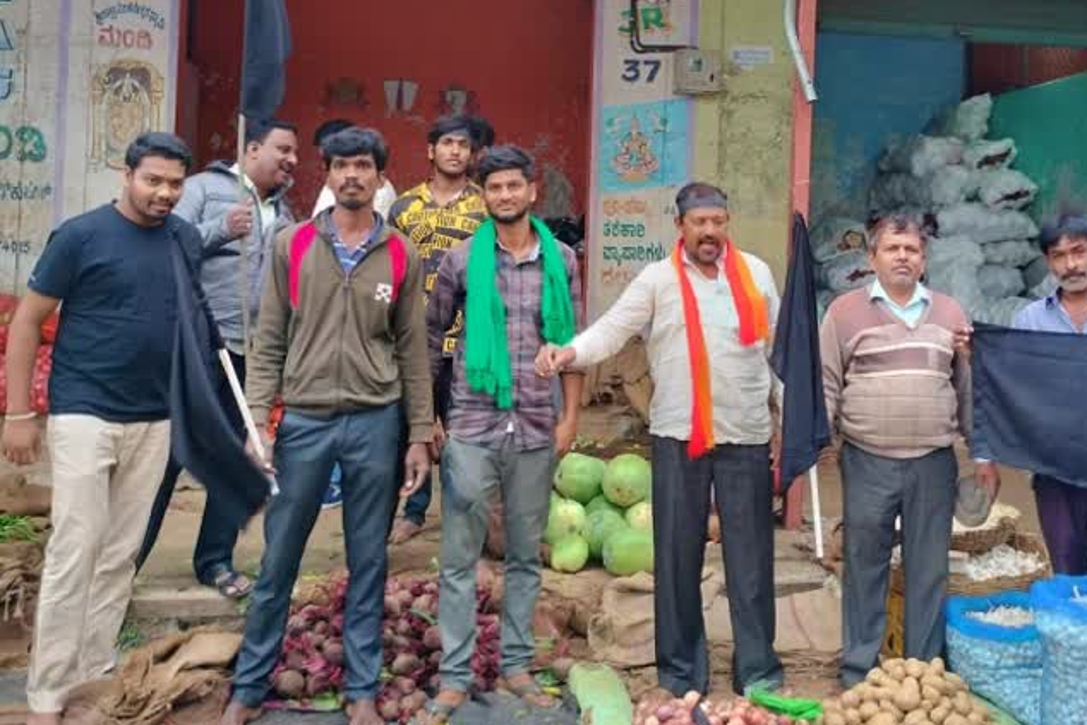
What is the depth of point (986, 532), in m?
5.516
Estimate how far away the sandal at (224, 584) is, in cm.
547.7
